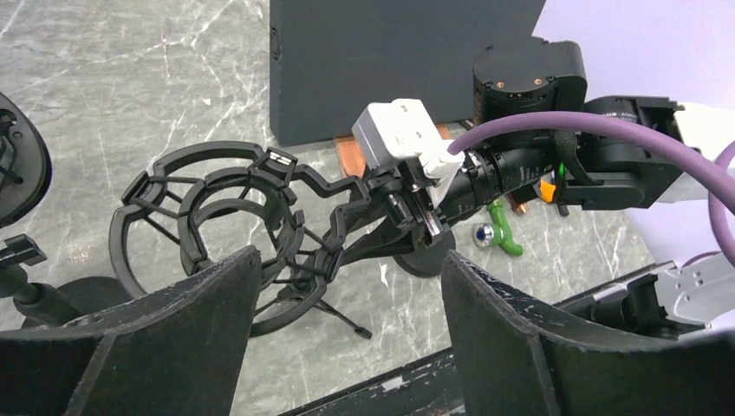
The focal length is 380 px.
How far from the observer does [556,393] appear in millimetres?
62

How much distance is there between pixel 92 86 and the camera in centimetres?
49.6

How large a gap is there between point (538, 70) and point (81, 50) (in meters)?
0.592

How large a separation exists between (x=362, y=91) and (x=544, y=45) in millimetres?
327

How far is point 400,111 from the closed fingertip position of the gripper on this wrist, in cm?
11.3

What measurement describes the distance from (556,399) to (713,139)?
0.981ft

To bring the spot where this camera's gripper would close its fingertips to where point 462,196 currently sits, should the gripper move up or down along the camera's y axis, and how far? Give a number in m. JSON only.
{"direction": "up", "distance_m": 0.028}

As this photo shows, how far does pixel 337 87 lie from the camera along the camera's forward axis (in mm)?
511

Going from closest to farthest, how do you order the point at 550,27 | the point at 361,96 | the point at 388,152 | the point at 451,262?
1. the point at 451,262
2. the point at 388,152
3. the point at 361,96
4. the point at 550,27

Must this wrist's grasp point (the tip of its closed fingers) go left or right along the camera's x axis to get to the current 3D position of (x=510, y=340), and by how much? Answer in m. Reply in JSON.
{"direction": "right", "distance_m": 0.037}

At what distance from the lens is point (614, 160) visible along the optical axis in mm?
257

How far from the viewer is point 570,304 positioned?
622 millimetres

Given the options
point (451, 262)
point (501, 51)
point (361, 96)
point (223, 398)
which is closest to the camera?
point (223, 398)

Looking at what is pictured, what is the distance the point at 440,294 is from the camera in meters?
0.546

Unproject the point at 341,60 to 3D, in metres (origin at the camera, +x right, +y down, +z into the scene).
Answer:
(-0.032, -0.196, 0.486)

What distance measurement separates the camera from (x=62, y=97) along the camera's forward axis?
0.475 m

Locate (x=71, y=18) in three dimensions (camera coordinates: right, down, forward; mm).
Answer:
(-421, -274, 528)

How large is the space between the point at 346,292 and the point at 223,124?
11.75 inches

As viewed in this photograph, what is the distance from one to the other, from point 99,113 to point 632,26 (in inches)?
38.32

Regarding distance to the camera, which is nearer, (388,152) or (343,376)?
(388,152)

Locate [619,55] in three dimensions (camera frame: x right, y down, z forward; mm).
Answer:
(542, -331, 793)

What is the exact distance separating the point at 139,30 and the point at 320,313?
0.500 meters

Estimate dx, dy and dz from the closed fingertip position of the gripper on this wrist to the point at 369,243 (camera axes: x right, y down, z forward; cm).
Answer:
(0.9, 1.0, 16.4)

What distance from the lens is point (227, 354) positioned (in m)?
0.110

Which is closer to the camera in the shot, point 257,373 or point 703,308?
point 257,373

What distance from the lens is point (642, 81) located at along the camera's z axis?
0.762m

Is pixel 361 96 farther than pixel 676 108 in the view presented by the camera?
Yes
